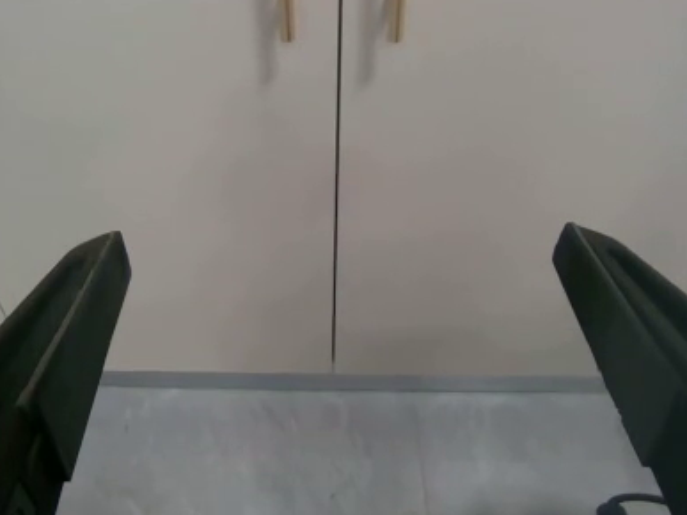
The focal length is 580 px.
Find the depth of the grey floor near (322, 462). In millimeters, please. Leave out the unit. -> 750
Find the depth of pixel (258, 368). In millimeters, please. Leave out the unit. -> 711
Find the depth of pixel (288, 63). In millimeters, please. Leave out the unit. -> 449
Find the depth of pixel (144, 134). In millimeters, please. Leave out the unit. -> 483
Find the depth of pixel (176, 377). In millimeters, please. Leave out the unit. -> 808
